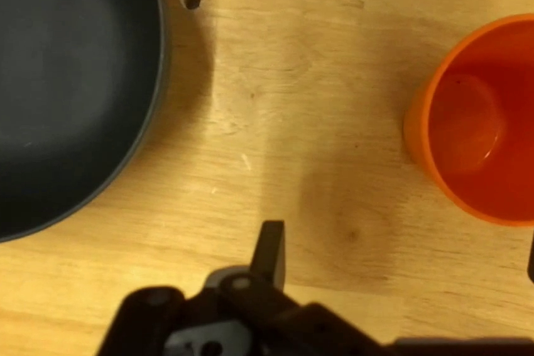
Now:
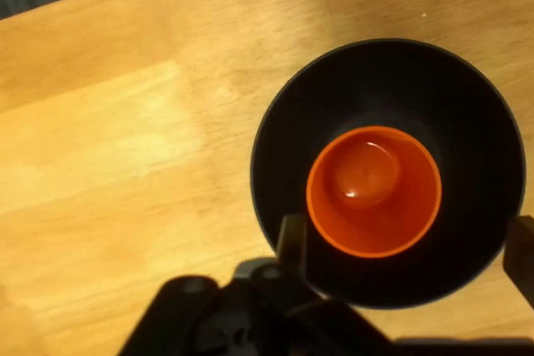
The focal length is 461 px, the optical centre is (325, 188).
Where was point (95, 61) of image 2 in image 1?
out of view
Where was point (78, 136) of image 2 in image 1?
out of view
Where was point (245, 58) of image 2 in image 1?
out of view
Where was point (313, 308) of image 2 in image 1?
on the gripper
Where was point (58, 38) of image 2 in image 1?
out of view
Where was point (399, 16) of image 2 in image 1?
out of view
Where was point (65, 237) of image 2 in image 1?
out of view
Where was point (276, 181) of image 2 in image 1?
out of view
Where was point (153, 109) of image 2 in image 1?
out of view
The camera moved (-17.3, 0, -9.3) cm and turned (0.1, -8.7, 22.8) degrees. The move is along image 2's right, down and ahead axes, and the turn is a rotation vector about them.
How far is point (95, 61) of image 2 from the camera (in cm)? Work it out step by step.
In image 1: out of view, so can't triangulate
Depth ≈ 35.9 cm
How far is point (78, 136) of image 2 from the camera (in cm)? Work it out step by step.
In image 1: out of view, so can't triangulate
Depth ≈ 36.8 cm
